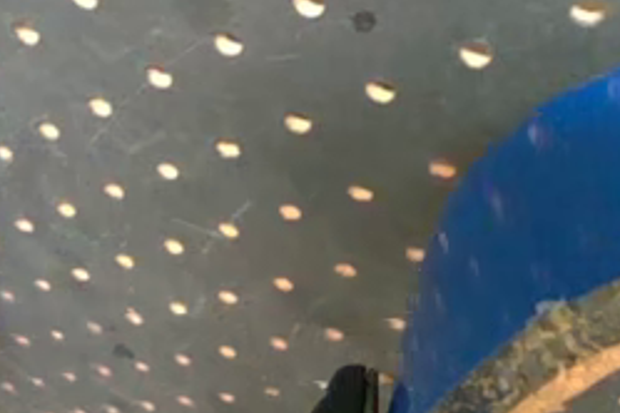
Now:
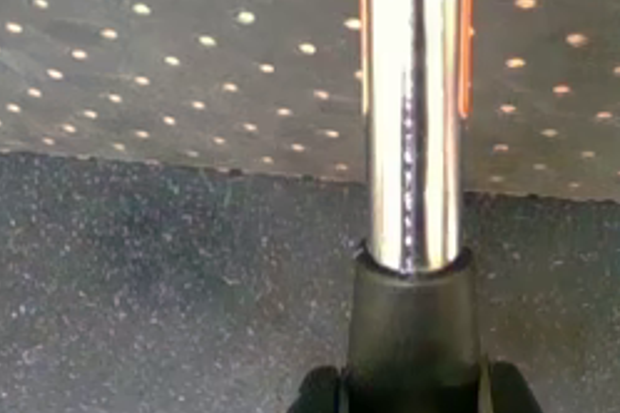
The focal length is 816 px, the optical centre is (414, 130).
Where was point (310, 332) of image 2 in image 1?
out of view
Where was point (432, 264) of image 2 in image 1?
moved
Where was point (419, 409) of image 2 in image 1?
moved
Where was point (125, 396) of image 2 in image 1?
out of view
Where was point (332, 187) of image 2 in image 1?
out of view
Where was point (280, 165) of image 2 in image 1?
out of view
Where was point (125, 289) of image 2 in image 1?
out of view
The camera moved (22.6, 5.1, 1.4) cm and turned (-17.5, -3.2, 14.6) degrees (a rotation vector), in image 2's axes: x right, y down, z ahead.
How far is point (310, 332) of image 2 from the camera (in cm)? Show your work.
Match in image 1: out of view, so can't triangulate
Depth by eye ≈ 27.8 cm
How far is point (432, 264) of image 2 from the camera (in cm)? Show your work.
Match in image 1: it moved, so can't triangulate
Depth by eye ≈ 8.6 cm
